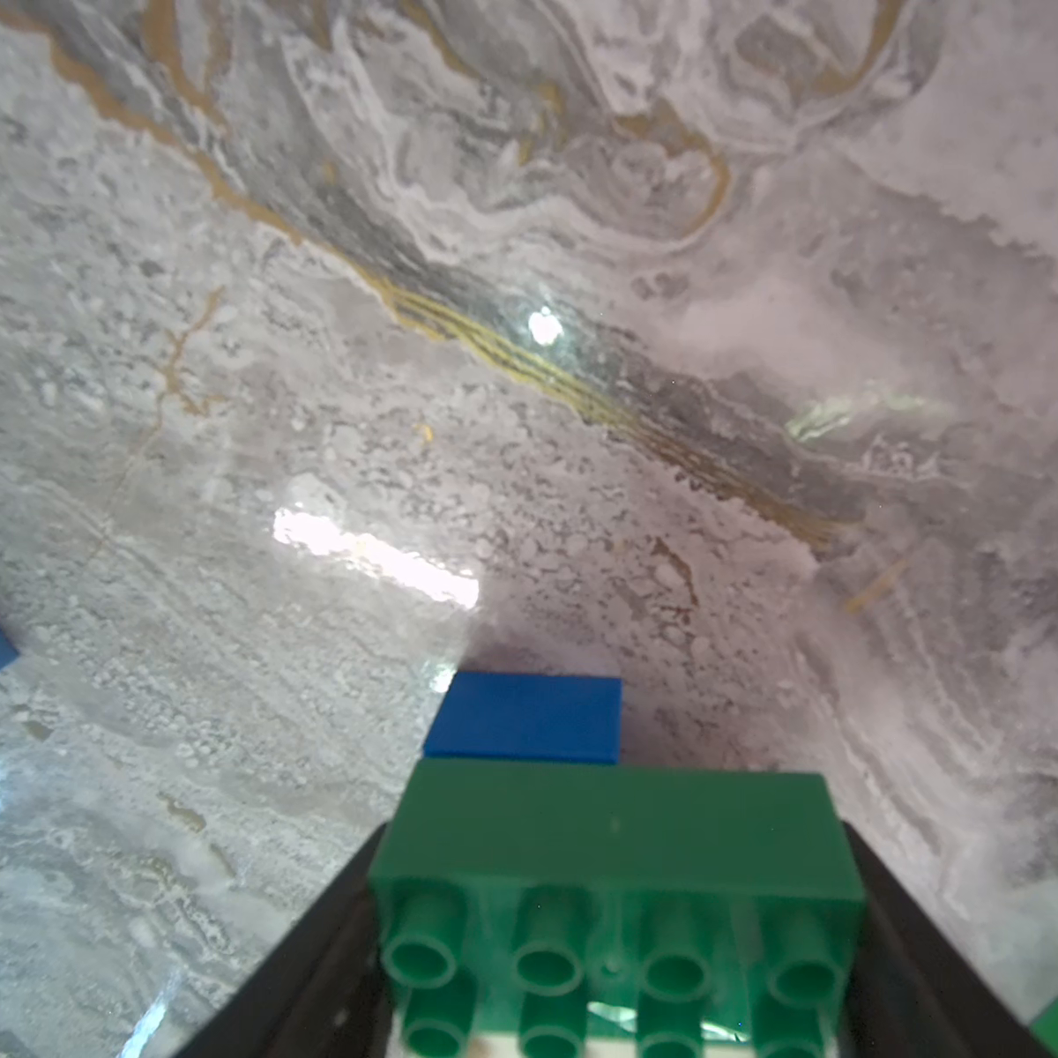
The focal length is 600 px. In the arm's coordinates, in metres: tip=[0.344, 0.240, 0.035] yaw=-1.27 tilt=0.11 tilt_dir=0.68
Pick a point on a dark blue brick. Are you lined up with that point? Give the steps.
Dark blue brick: at (525, 727)
Going straight down, the gripper lands at: (610, 857)
Offset right in the picture ≈ -0.015 m
Offset up in the picture ≈ 0.015 m
Picture right, in the arm's axes = (cos(yaw), sin(yaw)) = (cos(-1.27), sin(-1.27)) = (0.296, -0.955)
Picture up, in the arm's axes = (-sin(yaw), cos(yaw)) = (0.955, 0.296)
Move = offset right × picture right + offset up × picture up = -0.015 × (0.296, -0.955) + 0.015 × (0.955, 0.296) = (0.010, 0.019) m
Goal = tip + move = (0.344, 0.240) + (0.010, 0.019) = (0.354, 0.259) m
Distance to move = √(0.010² + 0.019²) = 0.021 m
Lined up (within 0.02 m)? 0.021 ≥ 0.02, so no
